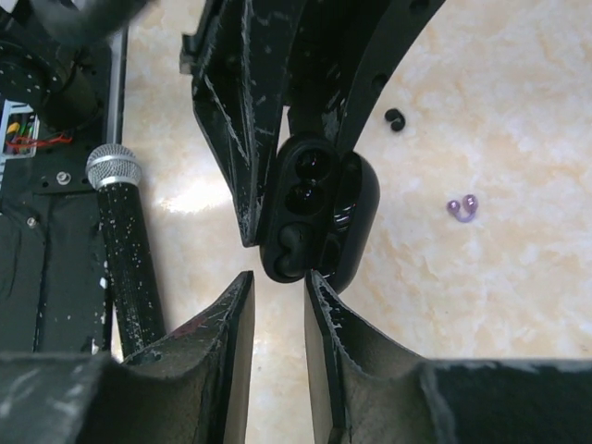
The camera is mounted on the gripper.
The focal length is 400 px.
Input: How much farther than the surface at (281, 228) is the surface at (398, 172) from the camera?
Output: ~26.8 cm
Input: camera to the surface at (250, 304) distance pls
Output: ~11.6 cm
Input: Taking depth into account, what's the distance between the surface at (102, 250) and the surface at (11, 156)?
Output: ~15.2 cm
Input: Would you say the surface at (331, 88) or the surface at (102, 250) is farther from the camera?
Output: The surface at (102, 250)
Input: Let me know the depth of the surface at (11, 156).
Output: ~42.2 cm
Input: 7.5 cm — is the surface at (277, 23) closer than that to the camera? Yes or no?
Output: No
Input: how far is the surface at (281, 228) from the surface at (250, 304) in real life
Output: ~5.4 cm
